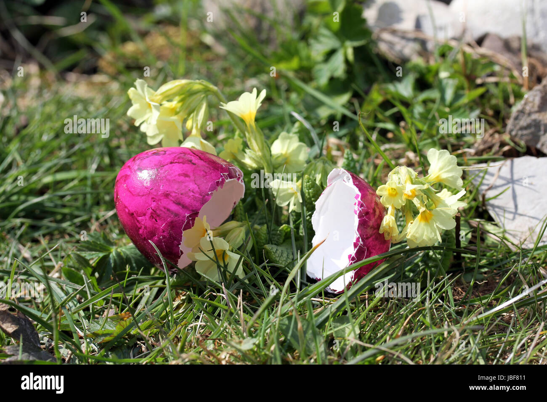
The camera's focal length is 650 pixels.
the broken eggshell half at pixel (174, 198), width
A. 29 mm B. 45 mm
B
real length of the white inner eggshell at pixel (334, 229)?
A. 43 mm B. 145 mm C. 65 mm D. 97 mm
A
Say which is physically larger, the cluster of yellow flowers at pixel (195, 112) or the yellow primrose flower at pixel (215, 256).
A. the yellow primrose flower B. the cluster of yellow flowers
B
